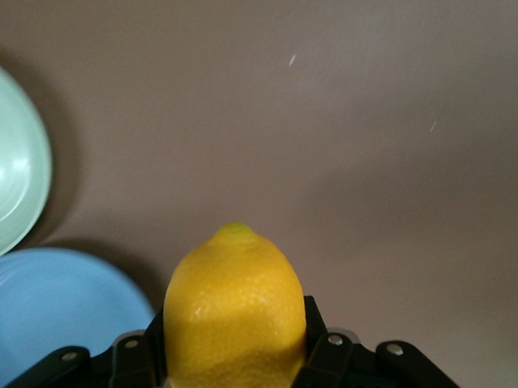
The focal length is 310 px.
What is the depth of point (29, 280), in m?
0.299
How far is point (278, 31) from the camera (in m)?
0.292
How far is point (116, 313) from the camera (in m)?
0.310
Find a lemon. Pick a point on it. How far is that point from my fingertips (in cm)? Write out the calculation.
Where the fingertips would meet: pixel (240, 309), depth ≈ 16.4 cm
Lemon: pixel (235, 318), depth ≈ 10.9 cm
Forward = object depth − fingertip depth = 10.9 − 16.4 = -5.5 cm
Right of the fingertips ≈ 0.2 cm
Down from the fingertips ≈ -1.7 cm
Distance = √(forward² + right² + down²) = √((-5.5)² + 0.2² + (-1.7)²) = 5.8 cm
